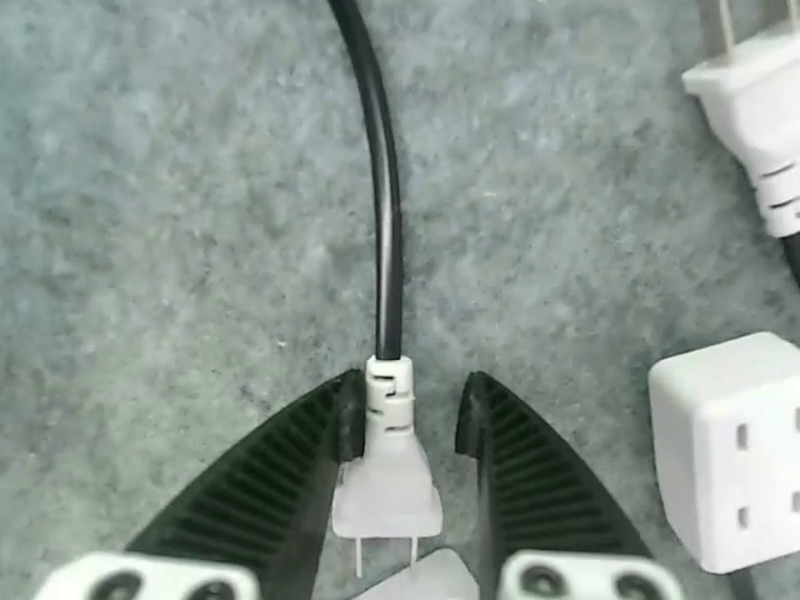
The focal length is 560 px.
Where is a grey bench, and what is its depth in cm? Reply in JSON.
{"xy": [150, 189], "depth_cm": 10.7}
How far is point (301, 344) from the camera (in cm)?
11.8
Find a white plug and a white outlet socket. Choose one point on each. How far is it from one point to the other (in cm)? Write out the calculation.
White plug: pixel (385, 481), depth ≈ 11.3 cm
White outlet socket: pixel (725, 450), depth ≈ 11.0 cm
Offset in the image plane ≈ 6.6 cm
Depth offset = 11.3 - 11.0 = 0.3 cm
Total distance = sqrt(offset in the image plane^2 + depth offset^2) = sqrt(6.6^2 + 0.3^2) = 6.6 cm
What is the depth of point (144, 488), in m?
0.125
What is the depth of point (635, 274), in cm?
12.1
